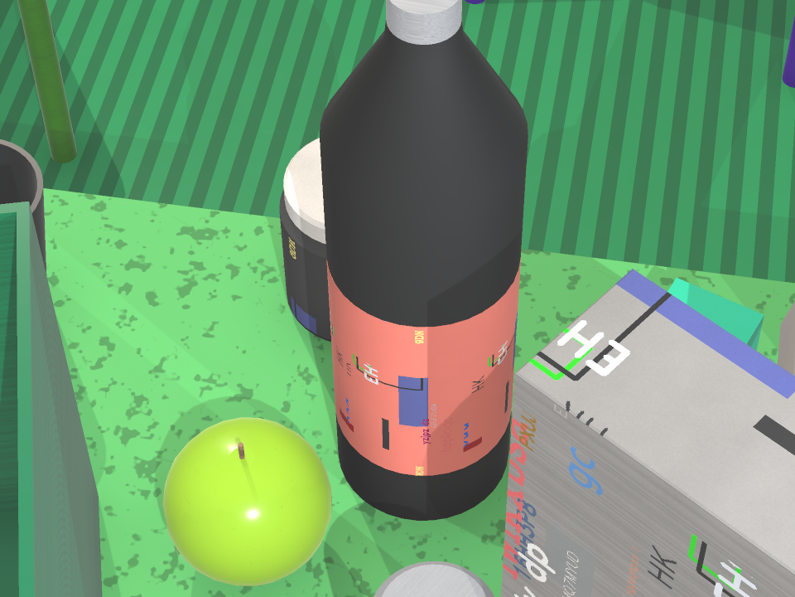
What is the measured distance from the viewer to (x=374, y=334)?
0.844 meters

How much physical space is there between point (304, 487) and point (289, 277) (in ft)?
0.507

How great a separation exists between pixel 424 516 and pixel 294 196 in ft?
0.570

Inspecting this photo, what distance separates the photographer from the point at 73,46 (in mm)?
2156

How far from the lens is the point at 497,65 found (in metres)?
2.129

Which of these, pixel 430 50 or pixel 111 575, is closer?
pixel 430 50

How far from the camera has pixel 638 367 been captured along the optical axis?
61.3 centimetres

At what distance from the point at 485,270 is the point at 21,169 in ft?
0.996

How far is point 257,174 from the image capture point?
6.645ft

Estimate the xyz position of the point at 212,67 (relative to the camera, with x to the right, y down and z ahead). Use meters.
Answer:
(-0.208, -0.259, 2.131)

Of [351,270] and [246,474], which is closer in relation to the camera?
[351,270]

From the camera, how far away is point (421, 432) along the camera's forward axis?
35.10 inches

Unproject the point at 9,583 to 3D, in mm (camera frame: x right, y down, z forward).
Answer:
(-190, 139, 926)

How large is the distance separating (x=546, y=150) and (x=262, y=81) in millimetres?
329

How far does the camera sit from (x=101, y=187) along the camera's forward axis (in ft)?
6.612

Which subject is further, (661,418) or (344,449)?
(344,449)

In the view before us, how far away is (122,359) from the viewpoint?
1.017 m
